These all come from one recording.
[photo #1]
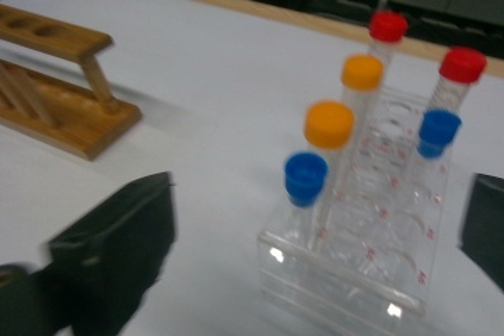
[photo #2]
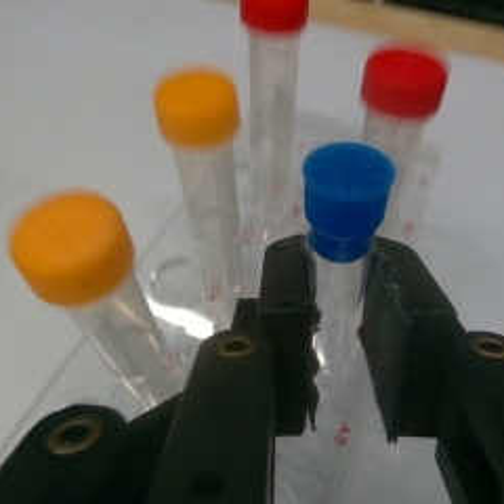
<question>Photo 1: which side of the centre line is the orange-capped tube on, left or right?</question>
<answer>right</answer>
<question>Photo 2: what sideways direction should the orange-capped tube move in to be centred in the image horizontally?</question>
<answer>right</answer>
